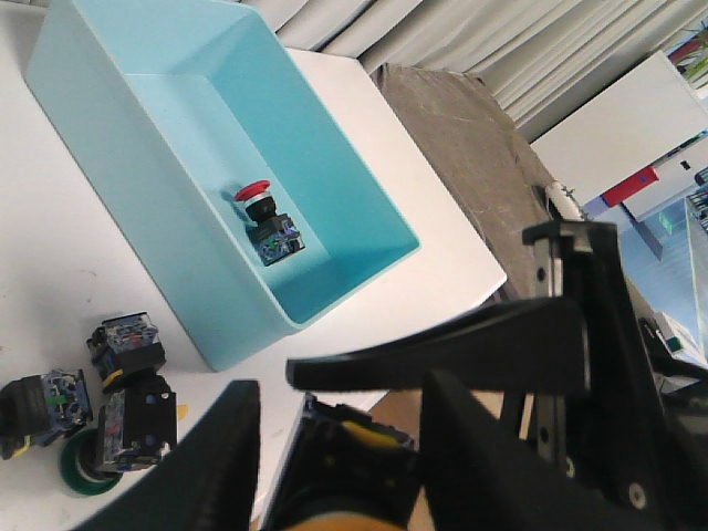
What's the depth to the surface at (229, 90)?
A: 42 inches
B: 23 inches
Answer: B
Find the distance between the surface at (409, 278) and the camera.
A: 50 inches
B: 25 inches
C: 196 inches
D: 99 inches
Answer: B
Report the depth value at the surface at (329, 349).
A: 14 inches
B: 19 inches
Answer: B
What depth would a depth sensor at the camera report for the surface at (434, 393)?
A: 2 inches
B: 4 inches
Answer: B
